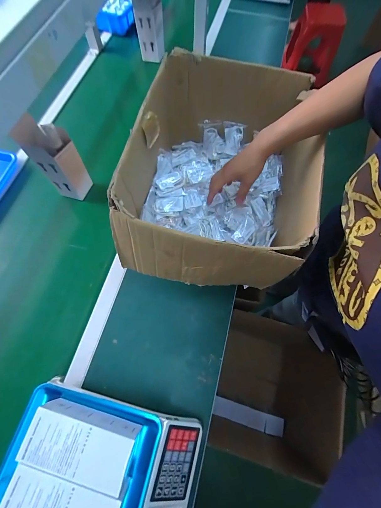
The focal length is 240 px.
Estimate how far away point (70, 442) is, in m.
0.345
